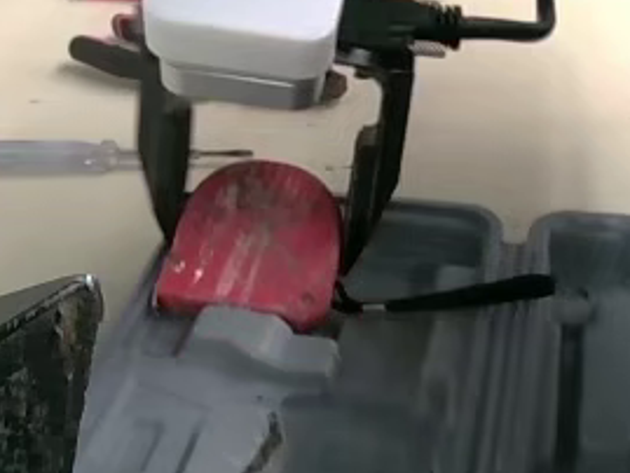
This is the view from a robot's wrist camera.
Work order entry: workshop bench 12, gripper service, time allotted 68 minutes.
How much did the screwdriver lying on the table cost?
I can't tell the screwdriver's price from a photo.
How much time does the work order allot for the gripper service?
The work order allots 68 minutes for the gripper service.
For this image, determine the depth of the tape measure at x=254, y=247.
Approx. 0.318 m
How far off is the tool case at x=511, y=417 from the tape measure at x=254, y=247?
Approx. 0.107 m
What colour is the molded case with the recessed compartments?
Dark grey
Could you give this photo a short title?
Gripper at Work Over a Molded Case
